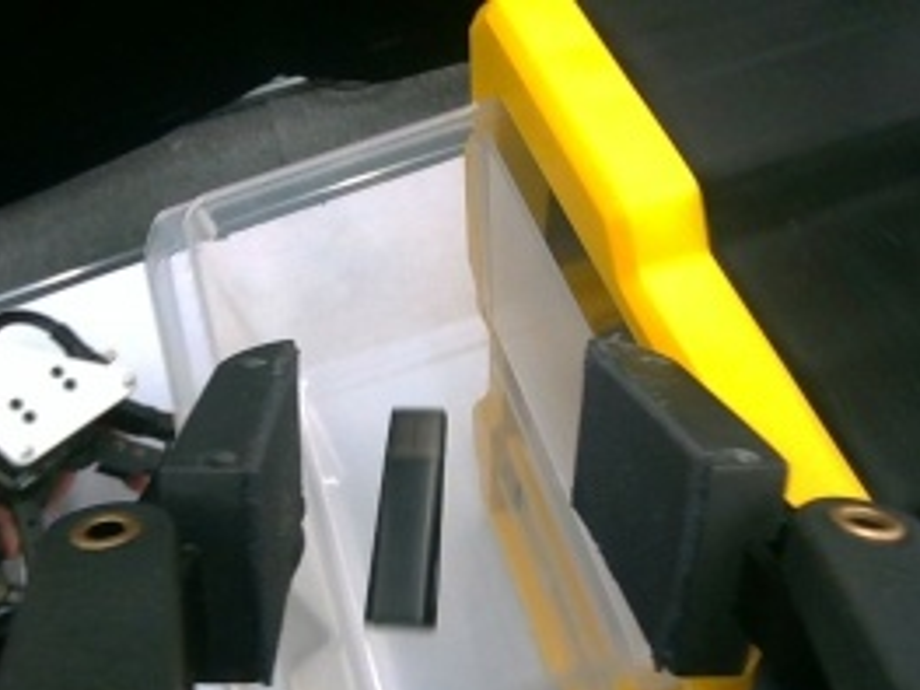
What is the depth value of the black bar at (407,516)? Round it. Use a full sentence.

From the lens, the black bar at (407,516) is about 20 cm away.

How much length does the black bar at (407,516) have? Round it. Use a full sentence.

Tip to tip, the black bar at (407,516) measures about 6 cm.

